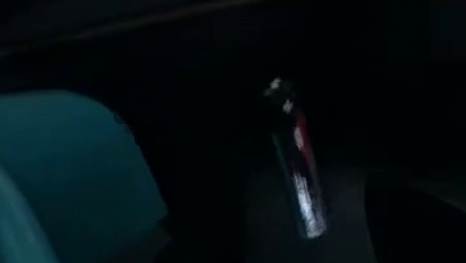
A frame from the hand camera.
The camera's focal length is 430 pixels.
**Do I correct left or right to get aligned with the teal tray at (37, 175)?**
Left!

